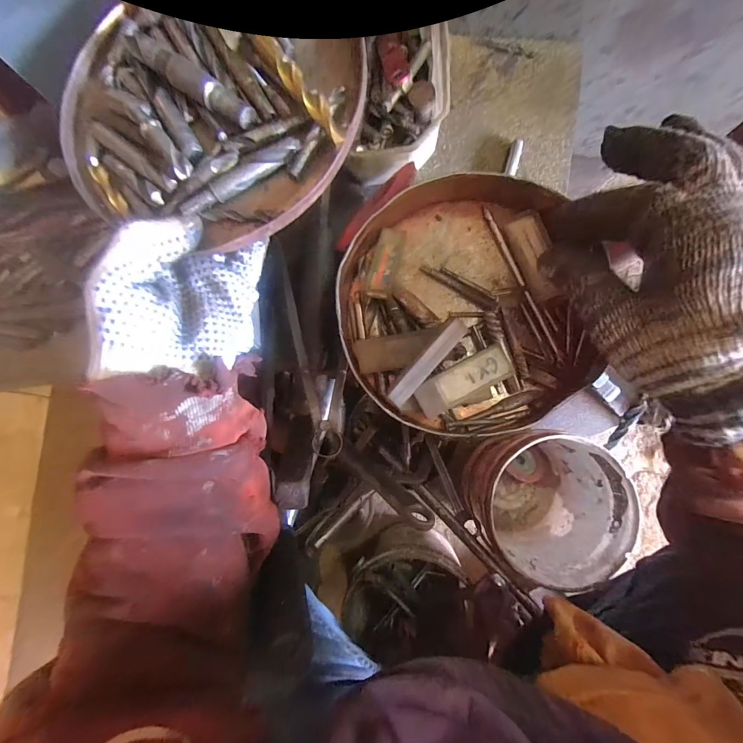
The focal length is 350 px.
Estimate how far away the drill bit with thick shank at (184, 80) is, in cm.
21.6
